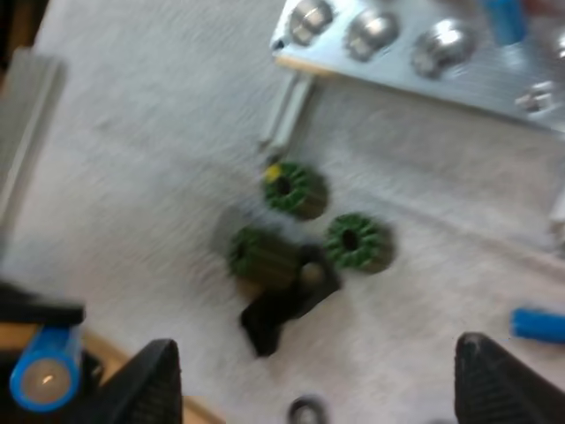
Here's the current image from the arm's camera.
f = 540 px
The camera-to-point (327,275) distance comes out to 0.403 meters.
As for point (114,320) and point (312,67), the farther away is point (114,320).
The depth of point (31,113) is 0.613 meters.
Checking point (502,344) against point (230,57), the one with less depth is point (502,344).
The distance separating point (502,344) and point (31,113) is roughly 0.542 meters.
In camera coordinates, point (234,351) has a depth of 0.445 meters.
